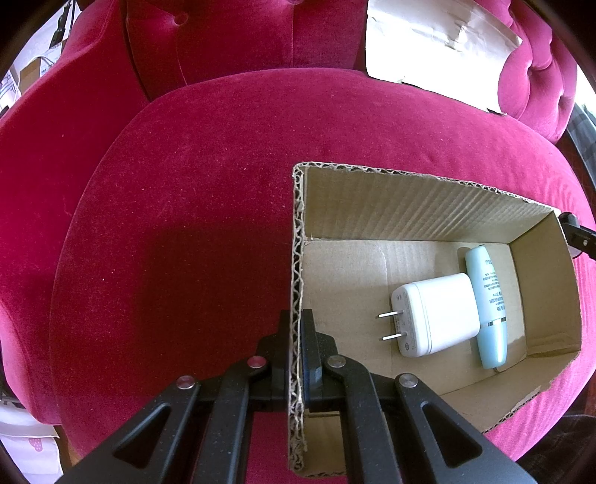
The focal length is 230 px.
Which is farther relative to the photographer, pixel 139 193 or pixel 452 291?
pixel 139 193

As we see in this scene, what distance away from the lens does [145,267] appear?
18.3 centimetres

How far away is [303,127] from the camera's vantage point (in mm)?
236

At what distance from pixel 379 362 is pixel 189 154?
28.3cm

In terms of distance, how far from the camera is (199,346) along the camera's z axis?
15.5 centimetres

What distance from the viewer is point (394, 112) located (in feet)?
0.821

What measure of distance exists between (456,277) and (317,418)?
0.463 feet

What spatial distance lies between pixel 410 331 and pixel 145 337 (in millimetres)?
211

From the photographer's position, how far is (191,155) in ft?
0.752

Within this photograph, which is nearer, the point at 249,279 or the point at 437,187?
the point at 437,187

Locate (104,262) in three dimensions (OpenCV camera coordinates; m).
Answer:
(-0.210, 0.010, 0.187)

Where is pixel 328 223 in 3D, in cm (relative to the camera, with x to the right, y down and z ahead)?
(2.3, -2.1, 15.5)

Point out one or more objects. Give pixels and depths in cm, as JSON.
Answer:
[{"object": "cardboard box", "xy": [410, 209], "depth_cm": 13.4}]

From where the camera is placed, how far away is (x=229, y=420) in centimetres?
5.3

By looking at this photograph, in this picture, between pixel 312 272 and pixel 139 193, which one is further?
pixel 139 193

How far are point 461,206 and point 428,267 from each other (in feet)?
0.190

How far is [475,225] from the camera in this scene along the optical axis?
144mm

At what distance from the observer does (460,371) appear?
5.22 inches
